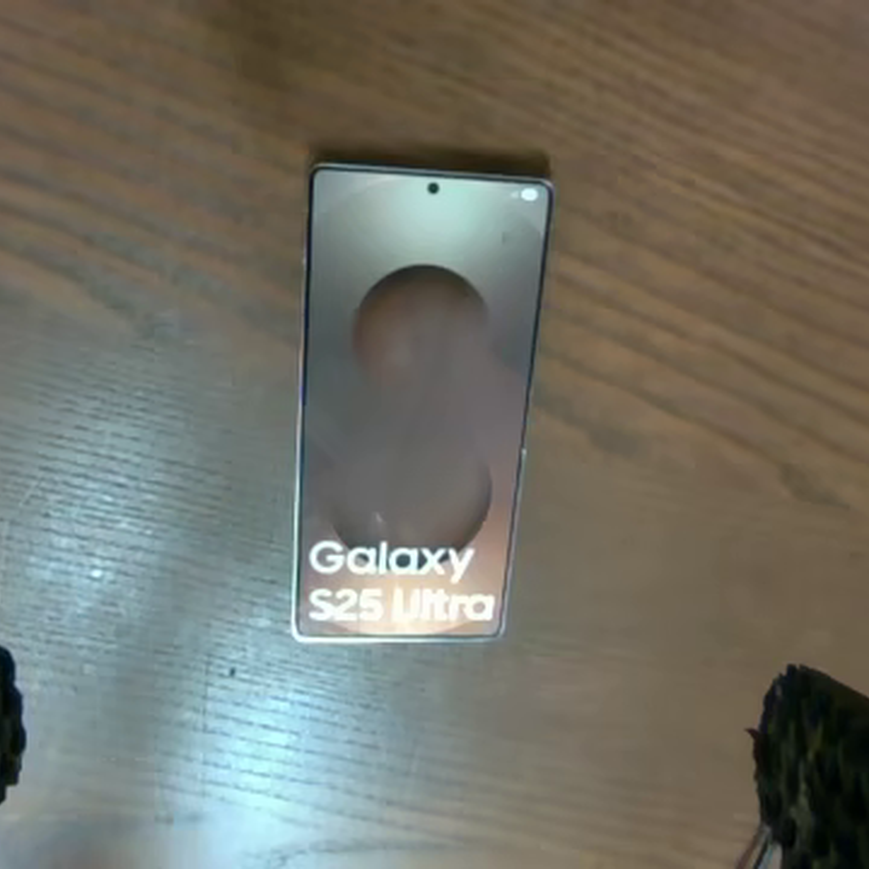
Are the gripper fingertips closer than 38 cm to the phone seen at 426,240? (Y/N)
Y
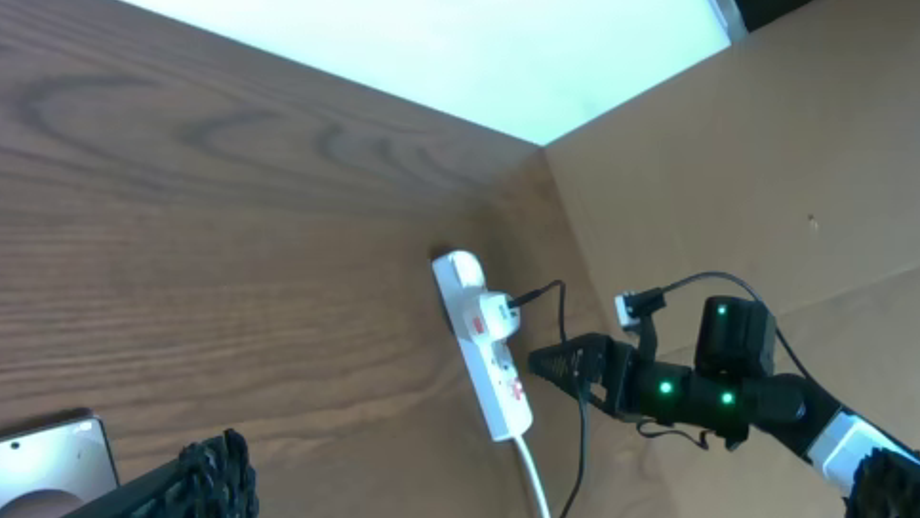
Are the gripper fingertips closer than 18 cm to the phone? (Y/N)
N
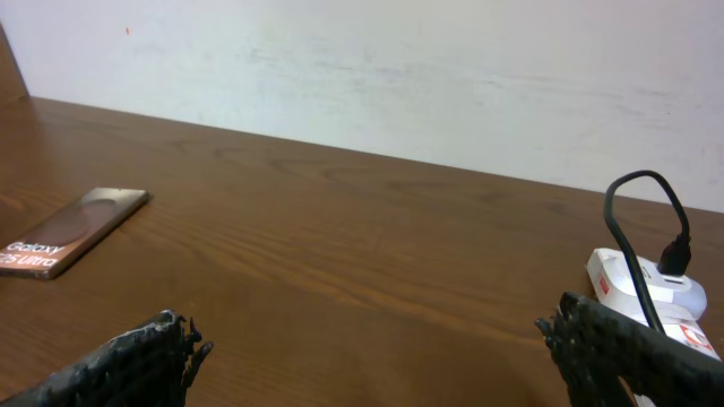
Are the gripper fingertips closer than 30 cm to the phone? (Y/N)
N
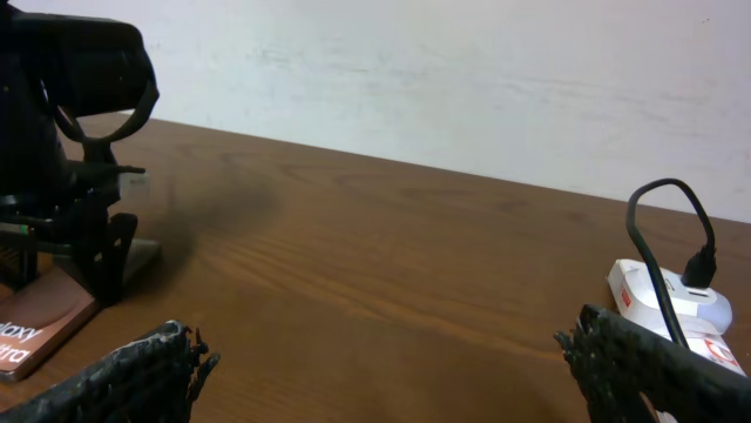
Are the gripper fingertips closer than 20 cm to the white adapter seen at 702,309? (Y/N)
N
